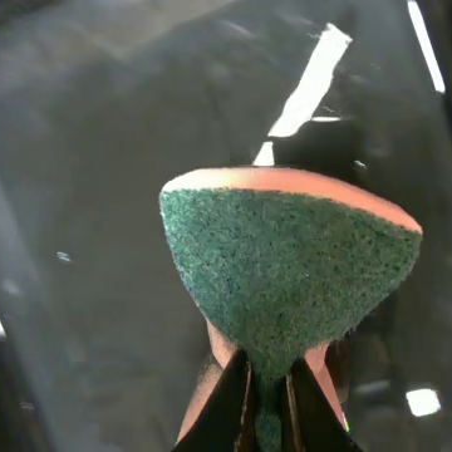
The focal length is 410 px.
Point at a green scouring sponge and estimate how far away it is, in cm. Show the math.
Position in the image: (293, 246)
Edge pixels: (230, 168), (355, 324)
Size in the image = sqrt((355 - 230)^2 + (324 - 168)^2) = 200 px
Physical size ≈ 4.4 cm
Depth = focal length * physical size / size in the image = 410 * 4.4 / 200 = 9.0 cm
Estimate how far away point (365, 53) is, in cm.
12.1
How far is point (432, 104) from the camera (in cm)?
12.1
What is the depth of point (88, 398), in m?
0.15
